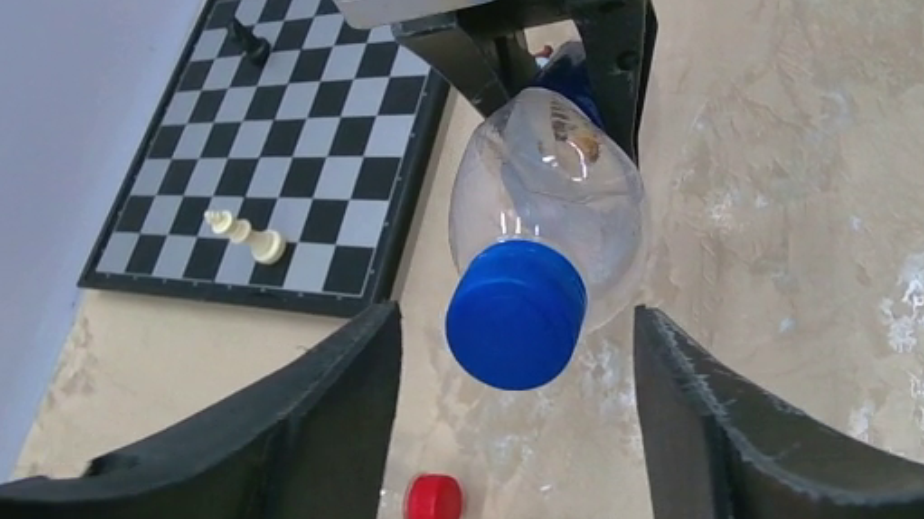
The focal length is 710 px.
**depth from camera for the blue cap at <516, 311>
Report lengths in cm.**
The camera is 15.2 centimeters from the blue cap at <516, 311>.

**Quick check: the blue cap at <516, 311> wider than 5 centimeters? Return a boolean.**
false

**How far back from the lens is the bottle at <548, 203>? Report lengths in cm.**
18.9 centimeters or so.

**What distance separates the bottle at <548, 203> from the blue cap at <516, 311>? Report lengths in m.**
That's roughly 0.044 meters.

